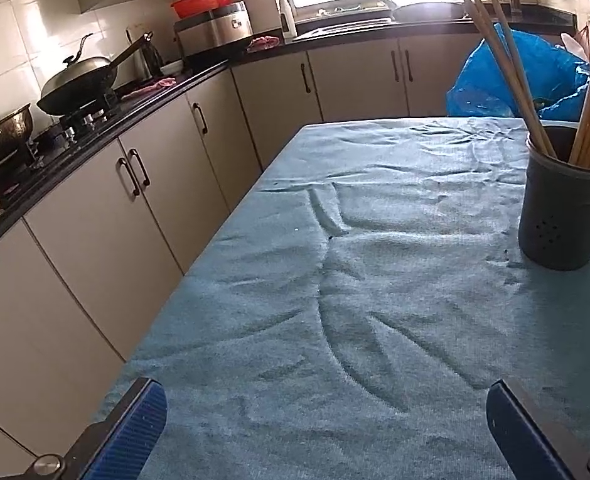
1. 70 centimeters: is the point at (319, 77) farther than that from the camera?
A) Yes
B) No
A
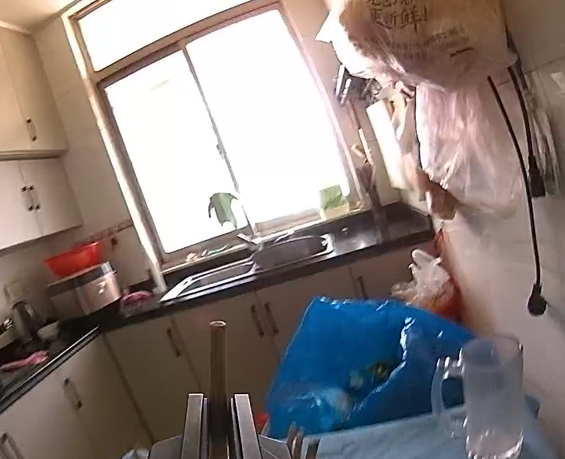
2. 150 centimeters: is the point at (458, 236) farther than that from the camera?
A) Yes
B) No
B
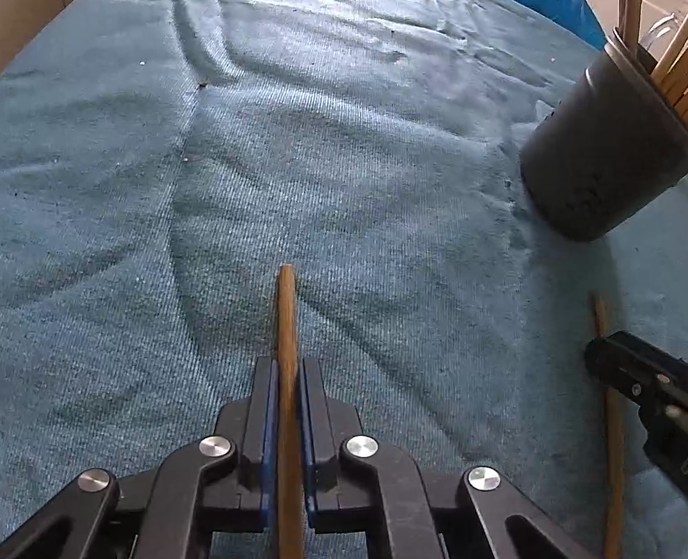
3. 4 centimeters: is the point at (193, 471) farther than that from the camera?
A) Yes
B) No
A
